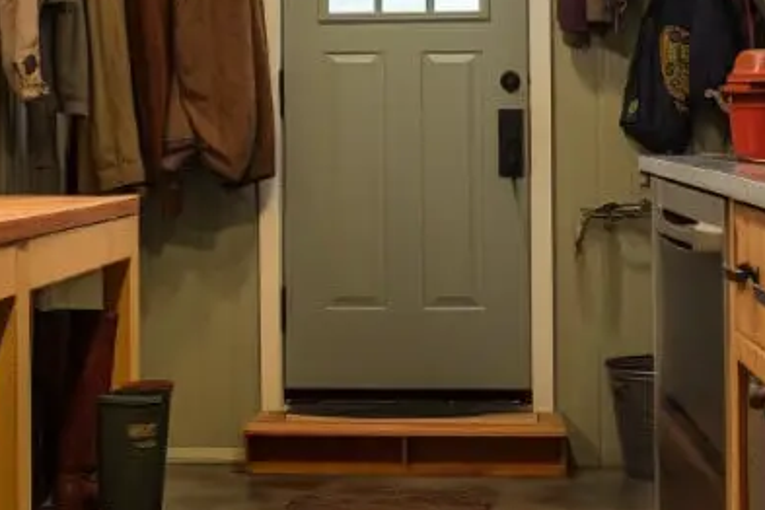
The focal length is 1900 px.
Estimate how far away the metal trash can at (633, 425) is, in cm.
558.2
